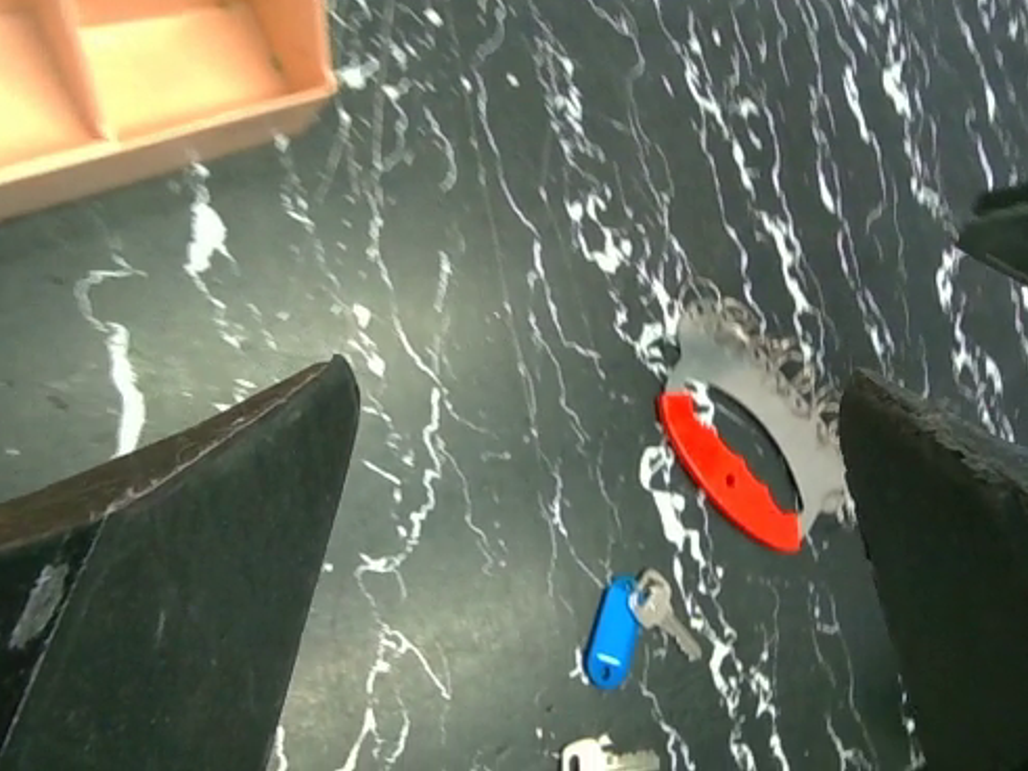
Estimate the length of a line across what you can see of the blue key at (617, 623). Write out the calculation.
Physical size ≈ 4.9 cm
Opposite edges: (601, 685), (630, 576)
Size in the image = √((630 − 601)² + (685 − 576)²) = 113 px
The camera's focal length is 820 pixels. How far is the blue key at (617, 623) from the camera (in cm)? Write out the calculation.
Depth = focal length × physical size ÷ size in the image = 820 × 4.9 ÷ 113 = 35.6 cm
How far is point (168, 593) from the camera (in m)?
0.09
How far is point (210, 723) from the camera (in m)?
0.10
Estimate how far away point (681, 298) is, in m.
0.45
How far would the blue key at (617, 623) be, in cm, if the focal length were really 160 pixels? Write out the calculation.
Depth = focal length × physical size ÷ size in the image = 160 × 4.9 ÷ 113 = 6.9 cm
